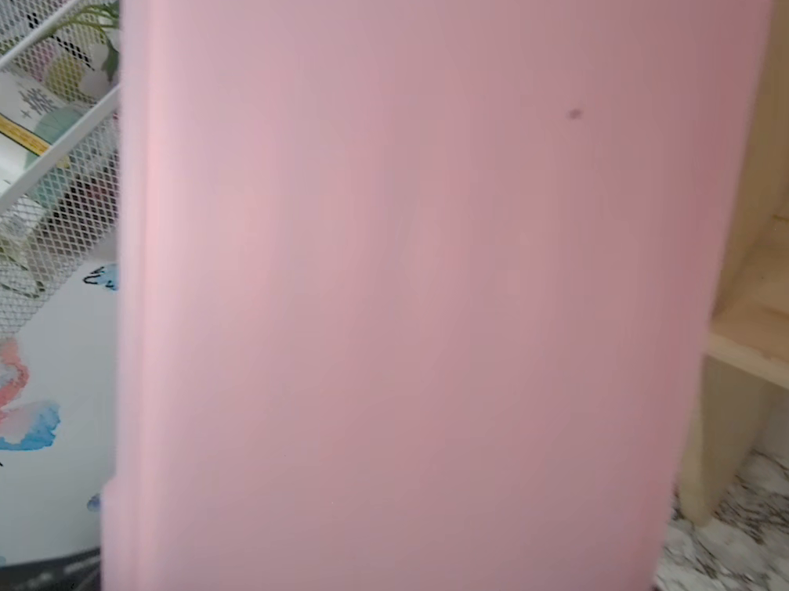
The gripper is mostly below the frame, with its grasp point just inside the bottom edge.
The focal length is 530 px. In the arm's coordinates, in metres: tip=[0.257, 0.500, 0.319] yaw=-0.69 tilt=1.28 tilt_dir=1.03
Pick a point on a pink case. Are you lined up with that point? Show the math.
Pink case: at (446, 23)
Going straight down, the gripper lands at: (351, 585)
Offset right in the image ~ 0.044 m
Offset up in the image ~ 0.026 m
Image right, in the arm's axes = (cos(yaw), sin(yaw)) = (cos(-0.69), sin(-0.69)) = (0.771, -0.637)
Image up, in the arm's axes = (-sin(yaw), cos(yaw)) = (0.637, 0.771)
Move = offset right * image right + offset up * image up = 0.044 * (0.771, -0.637) + 0.026 * (0.637, 0.771) = (0.050, -0.008) m
Goal = tip + move = (0.257, 0.500) + (0.050, -0.008) = (0.307, 0.492) m
Length of the move = sqrt(0.050**2 + (-0.008)**2) = 0.051 m
Lined up (within 0.02 m)? 0.051 >= 0.02, so no
